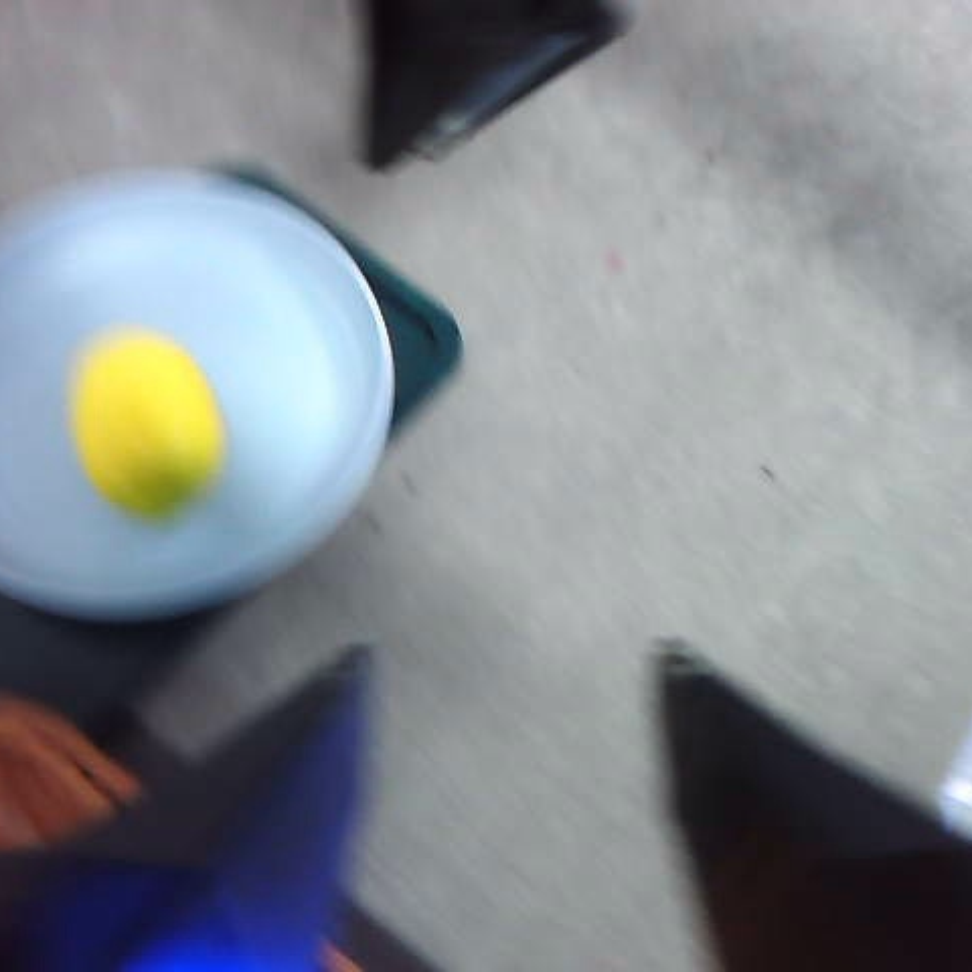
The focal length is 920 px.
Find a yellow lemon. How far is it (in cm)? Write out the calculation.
Position in the image: (144, 410)
Opposite edges: (114, 329), (175, 513)
Apparent size = √((175 - 114)² + (513 - 329)²) = 194 px
True size ≈ 7.8 cm
Distance = focal length × true size / apparent size = 920 × 7.8 / 194 = 37.0 cm
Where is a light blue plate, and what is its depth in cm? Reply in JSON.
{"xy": [199, 258], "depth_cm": 45.0}
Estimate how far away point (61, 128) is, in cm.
49.0
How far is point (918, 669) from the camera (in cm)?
39.4
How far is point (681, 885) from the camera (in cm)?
35.1
